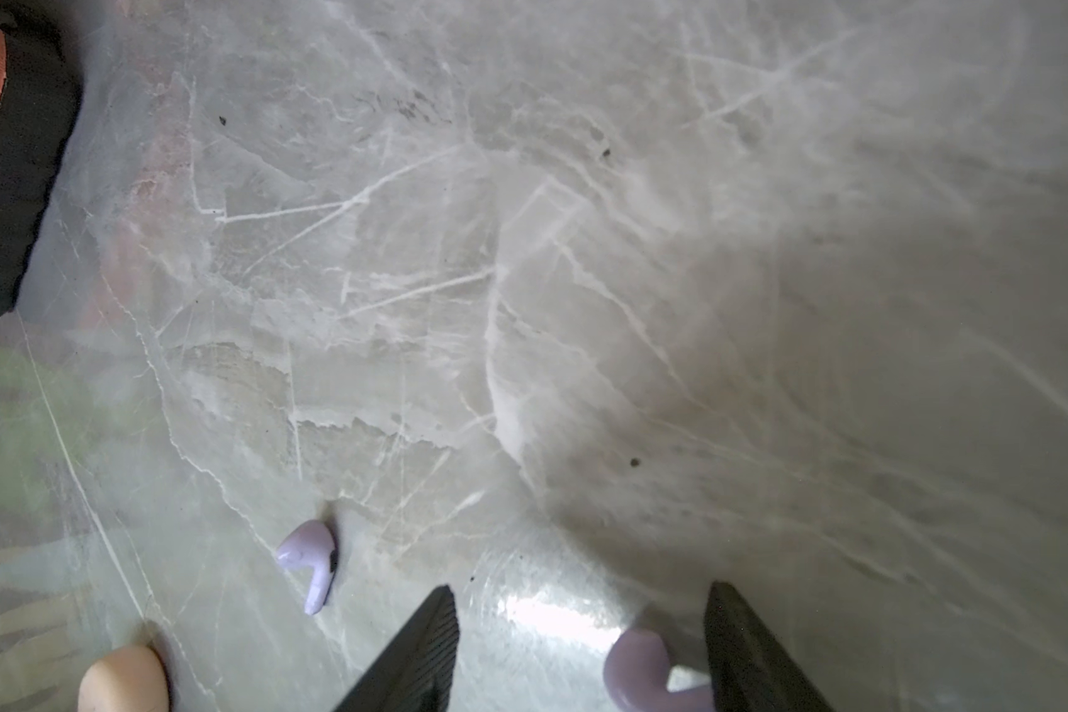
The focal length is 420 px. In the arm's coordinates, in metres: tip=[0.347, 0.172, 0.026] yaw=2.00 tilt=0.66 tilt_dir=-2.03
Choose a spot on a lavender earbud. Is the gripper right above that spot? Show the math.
Lavender earbud: at (639, 680)
Spot straight below the gripper: (604, 581)
Offset right in the picture ≈ 0.012 m
Offset up in the picture ≈ -0.015 m
Picture right, in the arm's axes = (cos(yaw), sin(yaw)) = (cos(2.00), sin(2.00)) = (-0.416, 0.909)
Picture up, in the arm's axes = (-sin(yaw), cos(yaw)) = (-0.909, -0.416)
Move = offset right · picture right + offset up · picture up = 0.012 · (-0.416, 0.909) + (-0.015) · (-0.909, -0.416) = (0.009, 0.017) m
Goal = tip + move = (0.347, 0.172) + (0.009, 0.017) = (0.356, 0.189) m
Distance to move = √(0.009² + 0.017²) = 0.019 m
Lined up (within 0.02 m)? 0.019 < 0.02, so yes
